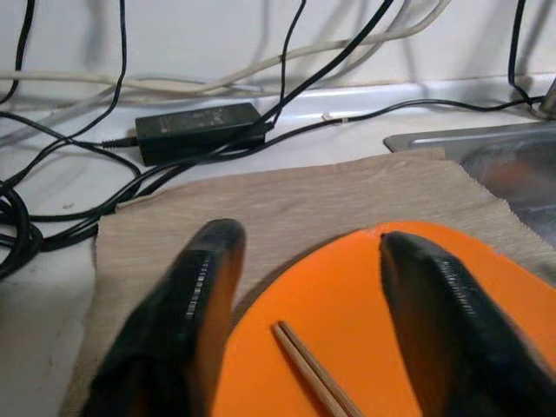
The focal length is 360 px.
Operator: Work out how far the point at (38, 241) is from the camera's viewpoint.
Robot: Approximately 25.5 centimetres.
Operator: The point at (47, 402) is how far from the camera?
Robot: Approximately 18.0 centimetres.
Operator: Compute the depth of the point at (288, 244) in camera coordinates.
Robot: Approximately 26.4 centimetres.
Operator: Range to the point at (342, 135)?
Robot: Approximately 41.8 centimetres.
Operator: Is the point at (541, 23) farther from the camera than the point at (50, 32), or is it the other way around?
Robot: The point at (541, 23).
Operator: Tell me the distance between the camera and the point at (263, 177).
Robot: Approximately 33.4 centimetres.
